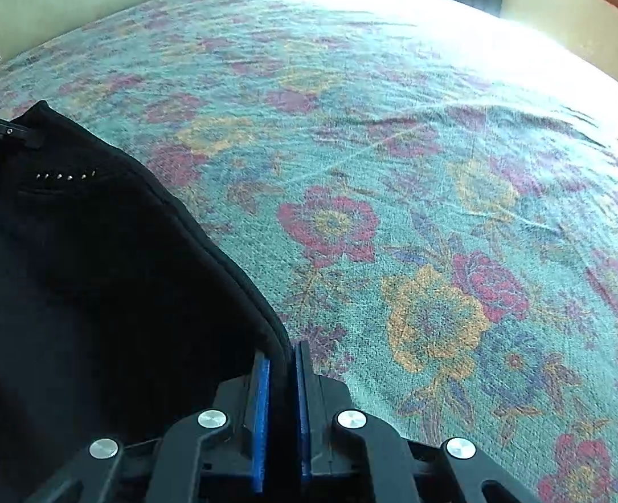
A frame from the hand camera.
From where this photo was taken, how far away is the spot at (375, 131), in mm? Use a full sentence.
In this image, the depth of the spot at (375, 131) is roughly 314mm.

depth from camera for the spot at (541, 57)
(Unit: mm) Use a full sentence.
The spot at (541, 57) lies at roughly 632mm from the camera.

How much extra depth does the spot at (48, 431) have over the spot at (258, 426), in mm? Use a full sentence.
Relative to the spot at (258, 426), the spot at (48, 431) is further back by 53mm.

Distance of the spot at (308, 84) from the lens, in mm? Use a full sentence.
The camera is separated from the spot at (308, 84) by 372mm.

